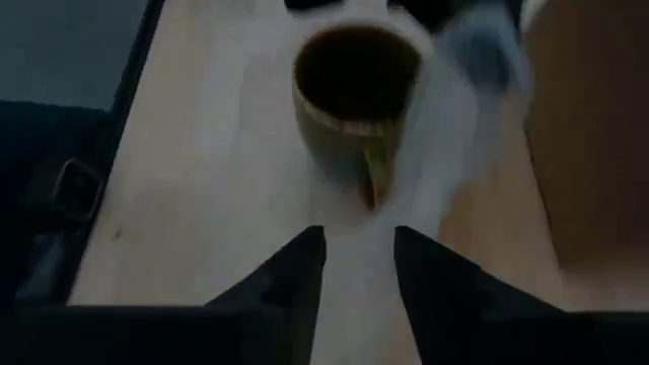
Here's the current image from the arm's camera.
Looking down the gripper's axis, the fingertips are behind the mug by 187 millimetres.
In the left-right direction, the mug is displaced from the claw by 15 millimetres to the right.
The gripper, to aim squarely at the mug, must move in the image up.
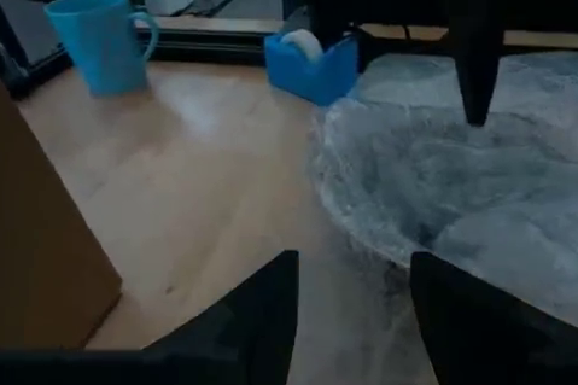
Looking down the gripper's axis, the fingertips are behind the mug by 354 millimetres.
In the left-right direction, the mug is displaced from the claw by 250 millimetres to the left.
The gripper, to aim squarely at the mug, must move in the image up.
